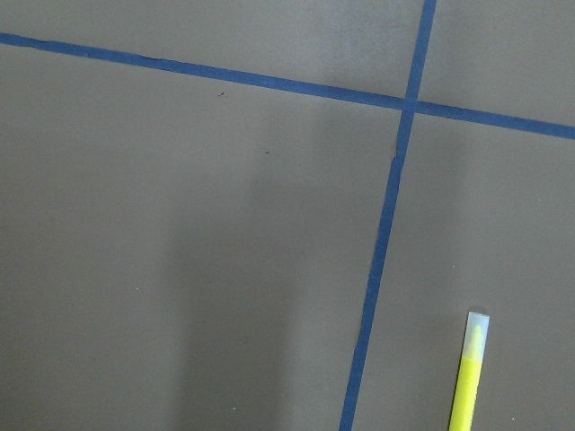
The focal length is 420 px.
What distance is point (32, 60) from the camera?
0.375 m

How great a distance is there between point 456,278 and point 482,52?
0.188m

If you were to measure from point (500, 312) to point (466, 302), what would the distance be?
28mm

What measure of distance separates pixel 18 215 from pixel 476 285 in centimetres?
40.0

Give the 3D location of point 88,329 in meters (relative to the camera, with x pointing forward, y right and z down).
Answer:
(0.362, -0.175, 0.100)

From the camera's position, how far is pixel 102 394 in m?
0.359

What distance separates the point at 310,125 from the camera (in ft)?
1.156

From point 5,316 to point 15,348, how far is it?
0.030m

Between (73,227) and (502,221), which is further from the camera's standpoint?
(73,227)

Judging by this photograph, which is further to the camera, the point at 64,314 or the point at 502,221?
the point at 64,314

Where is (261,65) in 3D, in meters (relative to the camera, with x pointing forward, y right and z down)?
(0.357, -0.023, -0.128)

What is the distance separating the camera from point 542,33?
339 mm

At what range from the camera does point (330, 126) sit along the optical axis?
351 millimetres

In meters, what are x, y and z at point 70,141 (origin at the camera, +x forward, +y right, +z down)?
(0.369, -0.194, -0.065)

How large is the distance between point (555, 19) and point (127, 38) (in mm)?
364

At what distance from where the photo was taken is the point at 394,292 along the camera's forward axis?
13.48 inches

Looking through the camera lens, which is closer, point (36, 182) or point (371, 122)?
point (371, 122)

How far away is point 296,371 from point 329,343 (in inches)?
1.41

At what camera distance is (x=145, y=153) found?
1.192 ft

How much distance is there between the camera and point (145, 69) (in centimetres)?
36.6

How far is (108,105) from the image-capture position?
368 millimetres
